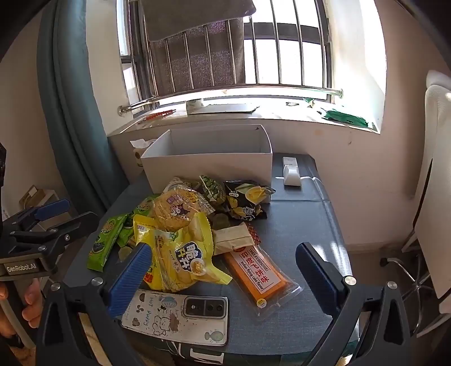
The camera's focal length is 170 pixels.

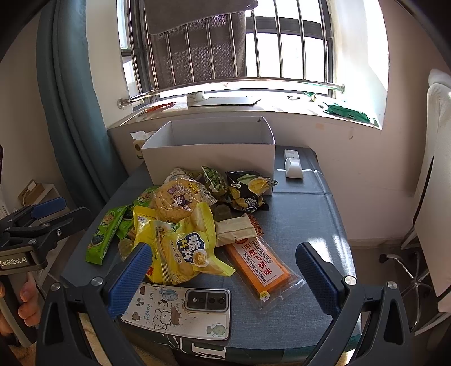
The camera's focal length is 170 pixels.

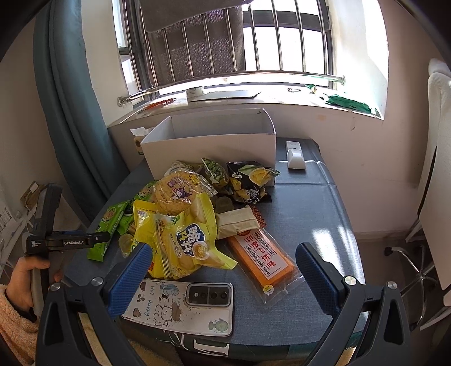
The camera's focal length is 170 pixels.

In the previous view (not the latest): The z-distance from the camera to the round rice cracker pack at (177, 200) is 0.280 m.
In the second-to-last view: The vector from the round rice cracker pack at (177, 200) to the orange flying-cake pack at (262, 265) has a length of 0.168 m.
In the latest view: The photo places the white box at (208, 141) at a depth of 0.319 m.
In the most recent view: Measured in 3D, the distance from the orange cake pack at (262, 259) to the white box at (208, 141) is 0.228 m.
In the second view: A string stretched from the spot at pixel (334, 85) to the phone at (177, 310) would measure 1.136 m.
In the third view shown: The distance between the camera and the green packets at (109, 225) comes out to 0.298 m.
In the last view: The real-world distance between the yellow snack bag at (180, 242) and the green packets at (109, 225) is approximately 0.206 m.
